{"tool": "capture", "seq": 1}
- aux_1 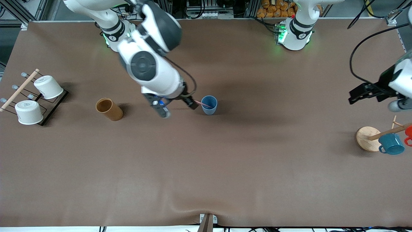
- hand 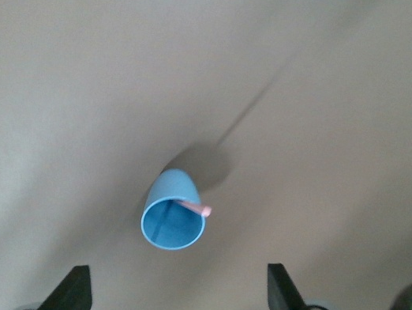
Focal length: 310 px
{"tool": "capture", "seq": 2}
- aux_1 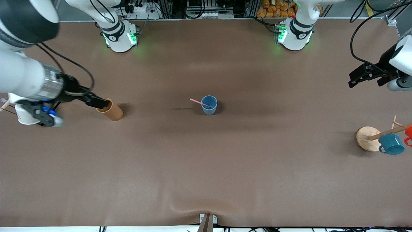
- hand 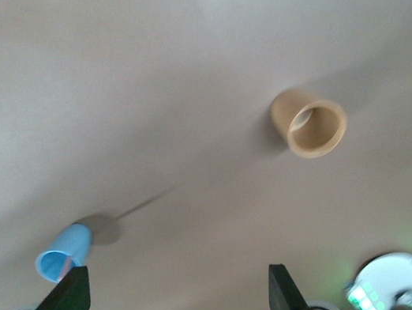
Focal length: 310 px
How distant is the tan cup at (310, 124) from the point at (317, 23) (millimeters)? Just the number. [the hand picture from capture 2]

165

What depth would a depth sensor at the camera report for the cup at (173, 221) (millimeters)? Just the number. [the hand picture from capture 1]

429

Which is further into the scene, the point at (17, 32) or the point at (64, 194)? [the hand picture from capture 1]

point at (64, 194)

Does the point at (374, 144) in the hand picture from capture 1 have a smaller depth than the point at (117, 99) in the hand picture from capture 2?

yes

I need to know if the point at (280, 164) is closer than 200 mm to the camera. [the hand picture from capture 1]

no

